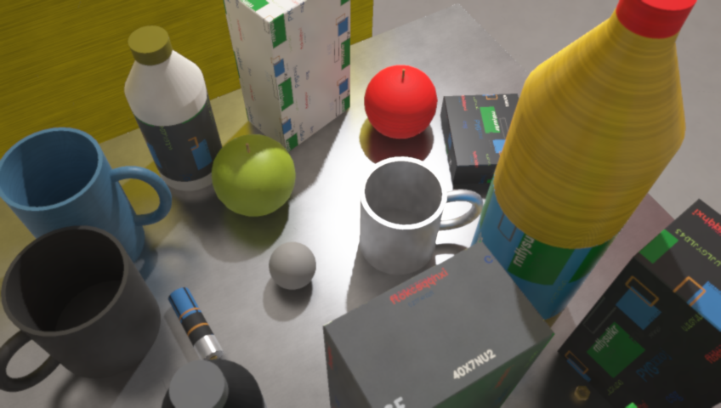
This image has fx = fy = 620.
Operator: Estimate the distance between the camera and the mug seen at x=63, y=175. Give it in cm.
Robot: about 51.6 cm
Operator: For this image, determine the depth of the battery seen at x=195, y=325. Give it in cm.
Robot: about 49.1 cm
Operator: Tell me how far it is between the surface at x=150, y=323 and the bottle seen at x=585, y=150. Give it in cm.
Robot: about 35.1 cm
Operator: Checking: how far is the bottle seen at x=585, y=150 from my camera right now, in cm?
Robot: about 31.1 cm
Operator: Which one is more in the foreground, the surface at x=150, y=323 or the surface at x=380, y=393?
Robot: the surface at x=380, y=393
